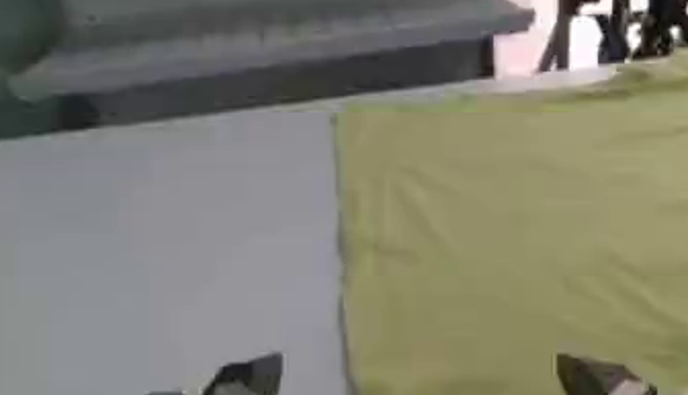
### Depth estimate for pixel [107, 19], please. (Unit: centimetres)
145.9 cm

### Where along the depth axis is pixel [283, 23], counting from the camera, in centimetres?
128.9 cm

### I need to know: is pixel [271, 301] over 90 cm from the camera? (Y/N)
N

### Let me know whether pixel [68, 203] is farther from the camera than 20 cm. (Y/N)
Y

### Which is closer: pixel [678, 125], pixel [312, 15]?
pixel [678, 125]

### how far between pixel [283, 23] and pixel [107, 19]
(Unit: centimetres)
42.5 cm

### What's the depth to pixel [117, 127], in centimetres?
67.1 cm

